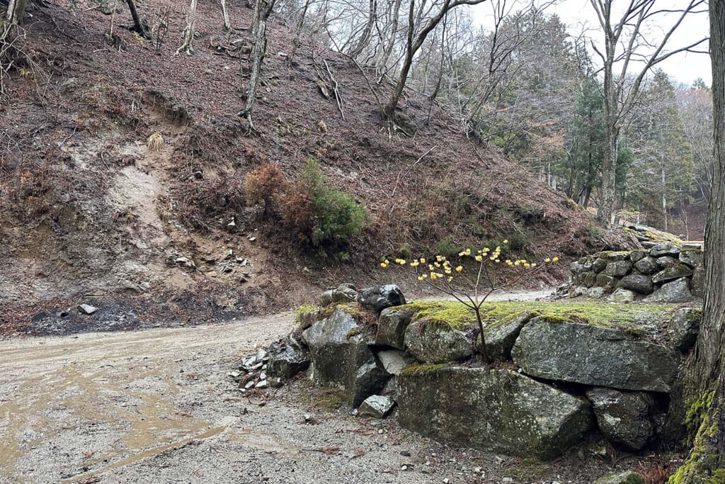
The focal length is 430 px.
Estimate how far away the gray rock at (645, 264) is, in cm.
661.7
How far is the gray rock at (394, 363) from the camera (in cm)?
421.9
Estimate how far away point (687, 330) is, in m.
3.012
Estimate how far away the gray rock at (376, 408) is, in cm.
410.9
